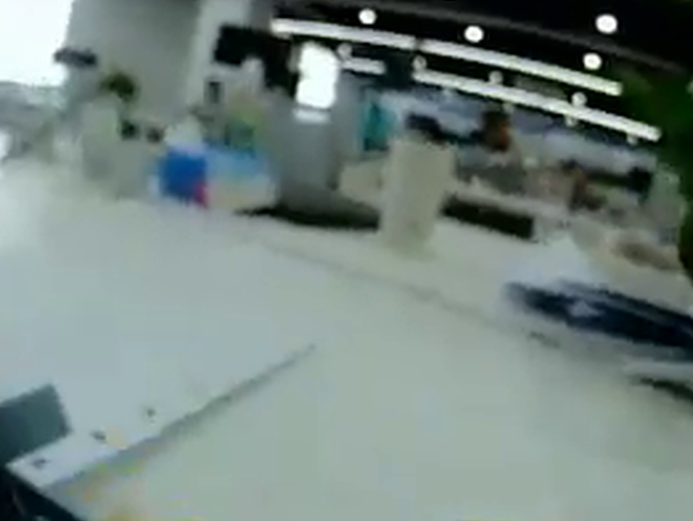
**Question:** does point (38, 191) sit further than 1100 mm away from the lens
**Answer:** nope

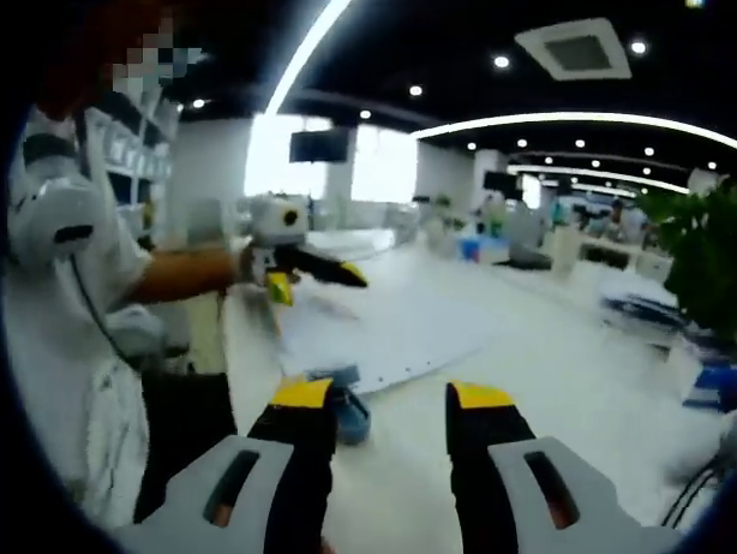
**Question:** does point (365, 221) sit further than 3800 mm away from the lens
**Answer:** yep

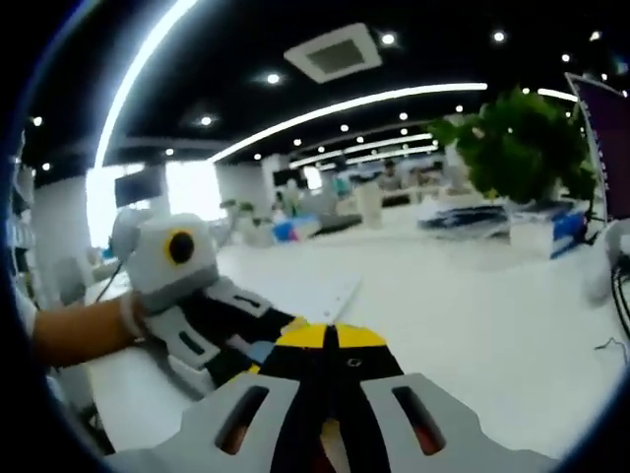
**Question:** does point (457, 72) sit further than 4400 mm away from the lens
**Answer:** nope

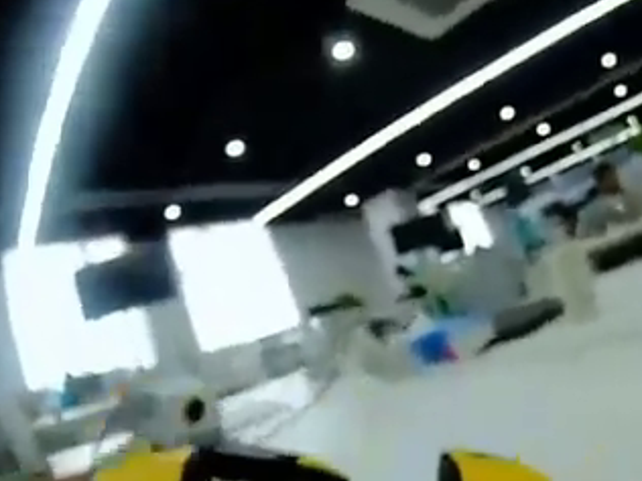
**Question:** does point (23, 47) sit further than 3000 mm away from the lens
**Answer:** nope

